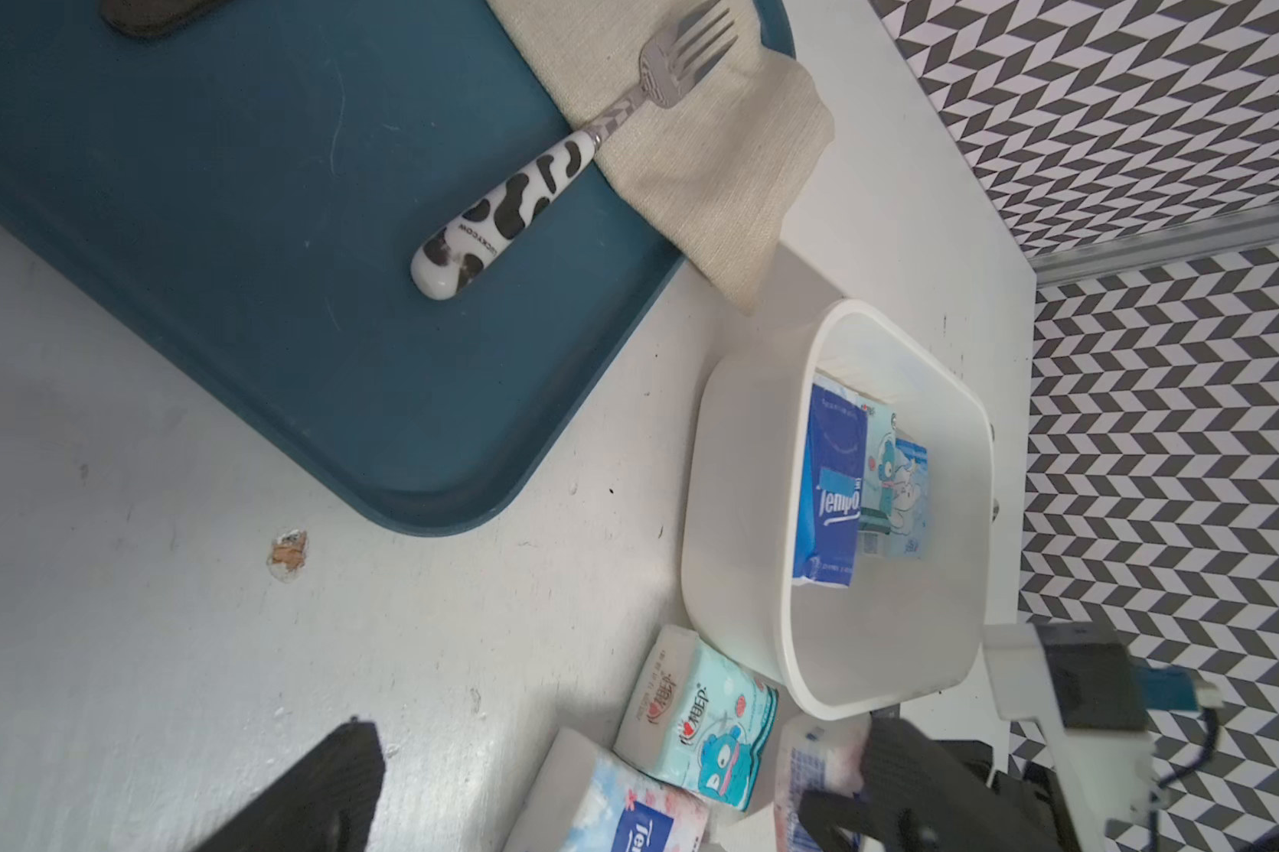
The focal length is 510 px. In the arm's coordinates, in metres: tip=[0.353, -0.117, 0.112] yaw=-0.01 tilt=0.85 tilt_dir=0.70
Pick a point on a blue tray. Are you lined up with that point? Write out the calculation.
Blue tray: pixel (230, 172)
Going straight down, the gripper lands at: (400, 613)
Error right in the image ≈ -0.049 m
Error up in the image ≈ 0.116 m
Image right, in the arm's axes = (cos(yaw), sin(yaw)) = (cos(-0.01), sin(-0.01)) = (1.000, -0.010)
Image up, in the arm's axes = (-sin(yaw), cos(yaw)) = (0.010, 1.000)
Move = error right · image right + error up · image up = -0.049 · (1.000, -0.010) + 0.116 · (0.010, 1.000) = (-0.048, 0.116) m
Target = tip + move = (0.353, -0.117) + (-0.048, 0.116) = (0.305, -0.001) m
Length of the move = √((-0.048)² + 0.116²) = 0.126 m
Lined up (within 0.02 m)? 0.126 ≥ 0.02, so no
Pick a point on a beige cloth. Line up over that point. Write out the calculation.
Beige cloth: pixel (709, 166)
Going straight down, the gripper lands at: (400, 613)
Error right in the image ≈ 0.119 m
Error up in the image ≈ 0.165 m
Image right, in the arm's axes = (cos(yaw), sin(yaw)) = (cos(-0.01), sin(-0.01)) = (1.000, -0.010)
Image up, in the arm's axes = (-sin(yaw), cos(yaw)) = (0.010, 1.000)
Move = error right · image right + error up · image up = 0.119 · (1.000, -0.010) + 0.165 · (0.010, 1.000) = (0.121, 0.164) m
Target = tip + move = (0.353, -0.117) + (0.121, 0.164) = (0.474, 0.047) m
Length of the move = √(0.121² + 0.164²) = 0.204 m
Lined up before moving (within 0.02 m)? 0.204 ≥ 0.02, so no
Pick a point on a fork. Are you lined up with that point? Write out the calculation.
Fork: pixel (679, 57)
Going straight down, the gripper lands at: (400, 613)
Error right in the image ≈ 0.103 m
Error up in the image ≈ 0.204 m
Image right, in the arm's axes = (cos(yaw), sin(yaw)) = (cos(-0.01), sin(-0.01)) = (1.000, -0.010)
Image up, in the arm's axes = (-sin(yaw), cos(yaw)) = (0.010, 1.000)
Move = error right · image right + error up · image up = 0.103 · (1.000, -0.010) + 0.204 · (0.010, 1.000) = (0.105, 0.203) m
Target = tip + move = (0.353, -0.117) + (0.105, 0.203) = (0.458, 0.086) m
Length of the move = √(0.105² + 0.203²) = 0.229 m
Lined up (within 0.02 m)? 0.229 ≥ 0.02, so no
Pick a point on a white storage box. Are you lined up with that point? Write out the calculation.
White storage box: pixel (781, 618)
Going straight down, the gripper lands at: (400, 613)
Error right in the image ≈ 0.121 m
Error up in the image ≈ -0.011 m
Image right, in the arm's axes = (cos(yaw), sin(yaw)) = (cos(-0.01), sin(-0.01)) = (1.000, -0.010)
Image up, in the arm's axes = (-sin(yaw), cos(yaw)) = (0.010, 1.000)
Move = error right · image right + error up · image up = 0.121 · (1.000, -0.010) + (-0.011) · (0.010, 1.000) = (0.121, -0.012) m
Target = tip + move = (0.353, -0.117) + (0.121, -0.012) = (0.474, -0.129) m
Length of the move = √(0.121² + (-0.012)²) = 0.122 m
Lined up (within 0.02 m)? 0.122 ≥ 0.02, so no
